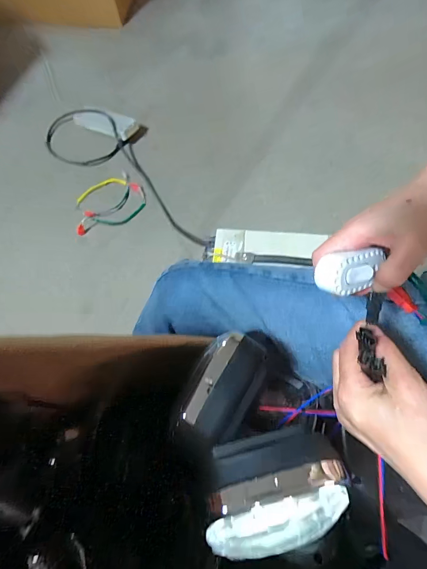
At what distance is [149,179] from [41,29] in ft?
2.514

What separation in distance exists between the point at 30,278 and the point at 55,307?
94mm

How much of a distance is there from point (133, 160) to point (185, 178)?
173 mm

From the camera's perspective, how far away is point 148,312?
1.367 feet

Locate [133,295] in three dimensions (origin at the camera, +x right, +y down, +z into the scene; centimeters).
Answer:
(-20.0, 2.8, 81.1)

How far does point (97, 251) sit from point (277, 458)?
73.4 centimetres

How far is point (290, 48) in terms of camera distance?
122.3 centimetres

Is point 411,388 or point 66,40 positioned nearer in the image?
point 411,388

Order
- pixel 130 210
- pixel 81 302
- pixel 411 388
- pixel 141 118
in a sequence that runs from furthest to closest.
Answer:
pixel 141 118, pixel 130 210, pixel 81 302, pixel 411 388

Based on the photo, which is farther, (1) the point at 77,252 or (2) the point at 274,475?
(1) the point at 77,252

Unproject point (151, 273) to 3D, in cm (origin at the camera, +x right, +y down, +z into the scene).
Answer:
(-15.8, -2.9, 82.3)

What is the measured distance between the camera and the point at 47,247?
834 mm

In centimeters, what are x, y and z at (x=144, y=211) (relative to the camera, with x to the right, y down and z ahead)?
(-18.7, -19.7, 87.8)

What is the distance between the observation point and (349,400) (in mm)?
225

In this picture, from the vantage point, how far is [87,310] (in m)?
0.803

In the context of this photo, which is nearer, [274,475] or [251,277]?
[274,475]

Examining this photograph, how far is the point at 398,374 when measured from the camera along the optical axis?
22.1 centimetres

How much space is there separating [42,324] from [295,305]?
65.1 centimetres

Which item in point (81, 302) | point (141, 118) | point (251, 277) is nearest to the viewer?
point (251, 277)

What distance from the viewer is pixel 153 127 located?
3.320 feet

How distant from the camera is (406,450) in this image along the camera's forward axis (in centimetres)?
20.4

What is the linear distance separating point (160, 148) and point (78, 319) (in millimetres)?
585

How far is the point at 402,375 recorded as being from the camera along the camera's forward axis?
22.0cm
